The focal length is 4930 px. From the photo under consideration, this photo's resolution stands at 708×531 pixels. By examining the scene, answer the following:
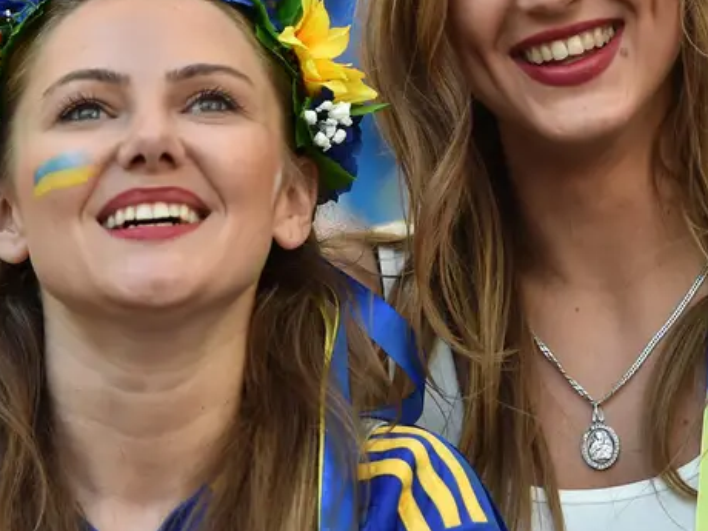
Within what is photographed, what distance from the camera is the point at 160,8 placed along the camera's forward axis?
20.6 ft

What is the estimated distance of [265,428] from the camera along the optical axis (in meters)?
6.24

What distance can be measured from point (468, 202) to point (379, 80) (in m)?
0.23

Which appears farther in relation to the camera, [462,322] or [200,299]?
[462,322]

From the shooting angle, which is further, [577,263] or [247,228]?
[577,263]

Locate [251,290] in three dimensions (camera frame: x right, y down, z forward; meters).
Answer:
(-0.13, 0.03, 6.33)

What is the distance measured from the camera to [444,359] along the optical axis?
718 cm

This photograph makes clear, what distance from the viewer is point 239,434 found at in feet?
20.6

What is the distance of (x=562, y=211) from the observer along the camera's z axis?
743 cm

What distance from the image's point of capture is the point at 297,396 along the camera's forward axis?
6323 mm

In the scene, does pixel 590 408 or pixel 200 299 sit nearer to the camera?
pixel 200 299

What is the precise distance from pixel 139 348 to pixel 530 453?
3.22ft

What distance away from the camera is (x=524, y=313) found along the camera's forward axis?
24.2 ft

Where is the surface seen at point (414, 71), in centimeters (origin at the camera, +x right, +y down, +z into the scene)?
(9, -29, 737)

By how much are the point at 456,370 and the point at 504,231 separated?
1.24 feet

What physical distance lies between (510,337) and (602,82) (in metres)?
0.43

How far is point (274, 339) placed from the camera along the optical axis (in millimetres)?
6509

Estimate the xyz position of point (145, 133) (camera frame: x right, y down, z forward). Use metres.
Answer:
(-0.25, -0.16, 5.95)

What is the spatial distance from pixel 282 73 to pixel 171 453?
0.56 metres

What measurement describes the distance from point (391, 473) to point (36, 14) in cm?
80

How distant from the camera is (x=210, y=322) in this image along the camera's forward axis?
20.4ft
